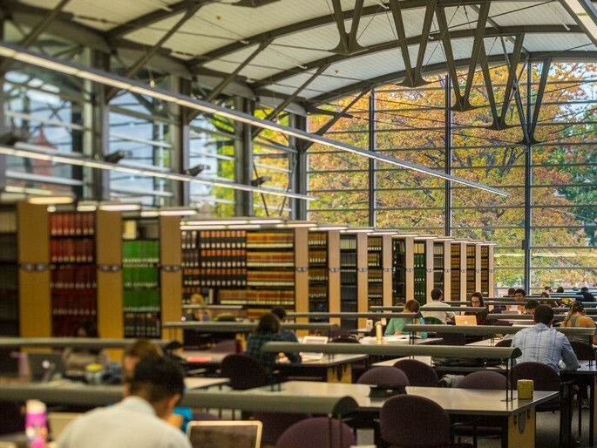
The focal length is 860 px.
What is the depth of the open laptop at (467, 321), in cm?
1079.7
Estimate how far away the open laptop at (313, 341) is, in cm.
904.3
